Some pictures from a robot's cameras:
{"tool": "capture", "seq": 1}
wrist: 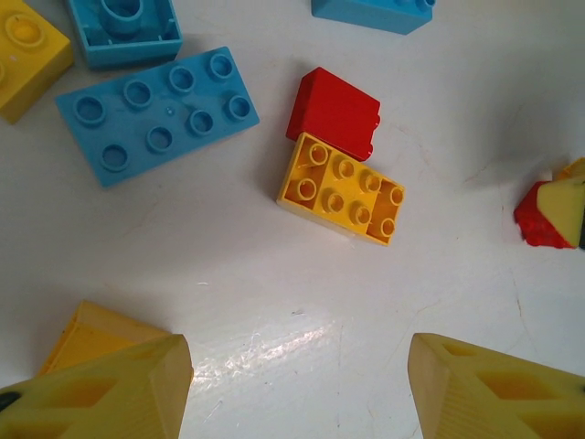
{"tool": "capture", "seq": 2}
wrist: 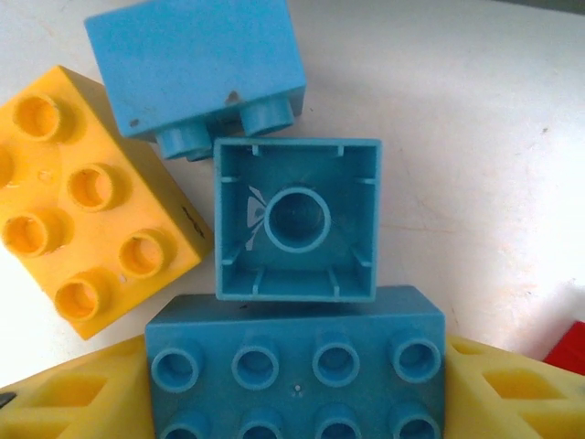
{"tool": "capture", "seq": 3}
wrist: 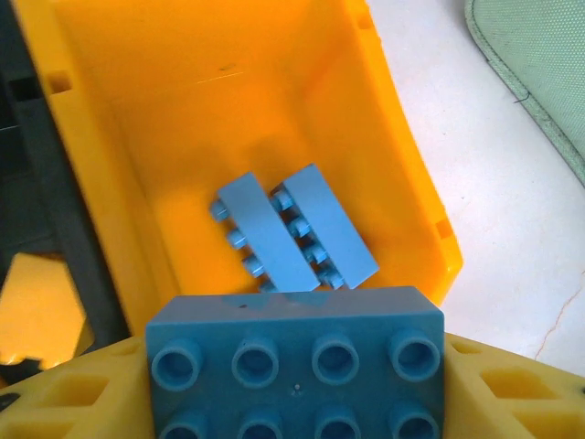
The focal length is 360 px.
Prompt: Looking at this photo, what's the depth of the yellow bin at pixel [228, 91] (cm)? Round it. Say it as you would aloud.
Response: Twenty centimetres

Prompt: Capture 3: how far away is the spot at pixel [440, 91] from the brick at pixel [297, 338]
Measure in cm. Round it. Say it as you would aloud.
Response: Twenty-two centimetres

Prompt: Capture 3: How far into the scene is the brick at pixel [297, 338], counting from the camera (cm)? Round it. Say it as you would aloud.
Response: Seven centimetres

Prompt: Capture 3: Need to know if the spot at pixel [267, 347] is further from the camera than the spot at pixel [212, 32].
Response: No

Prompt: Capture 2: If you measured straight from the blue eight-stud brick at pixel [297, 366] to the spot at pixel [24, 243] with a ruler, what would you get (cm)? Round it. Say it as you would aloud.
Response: Six centimetres

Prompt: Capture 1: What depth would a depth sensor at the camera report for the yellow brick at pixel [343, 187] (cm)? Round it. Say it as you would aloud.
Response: Sixteen centimetres

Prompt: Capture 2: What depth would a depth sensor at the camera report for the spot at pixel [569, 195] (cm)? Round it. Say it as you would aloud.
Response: Nine centimetres

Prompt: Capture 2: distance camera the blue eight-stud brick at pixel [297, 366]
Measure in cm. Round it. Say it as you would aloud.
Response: Seven centimetres

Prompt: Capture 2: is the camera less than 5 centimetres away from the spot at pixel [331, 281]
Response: No

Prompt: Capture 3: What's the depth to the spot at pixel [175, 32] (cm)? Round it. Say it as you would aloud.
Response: Fifteen centimetres

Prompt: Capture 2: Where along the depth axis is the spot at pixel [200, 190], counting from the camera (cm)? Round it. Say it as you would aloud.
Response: Nine centimetres

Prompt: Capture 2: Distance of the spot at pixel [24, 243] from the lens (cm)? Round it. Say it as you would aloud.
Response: Seven centimetres

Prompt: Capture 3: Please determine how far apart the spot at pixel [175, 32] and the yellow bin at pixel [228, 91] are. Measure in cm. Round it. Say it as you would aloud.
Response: Five centimetres

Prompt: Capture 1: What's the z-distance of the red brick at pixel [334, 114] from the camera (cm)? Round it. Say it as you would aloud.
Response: Seventeen centimetres

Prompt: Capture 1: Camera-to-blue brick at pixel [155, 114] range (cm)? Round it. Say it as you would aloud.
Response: Thirteen centimetres

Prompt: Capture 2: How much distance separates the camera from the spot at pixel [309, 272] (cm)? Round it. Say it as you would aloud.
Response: Eight centimetres

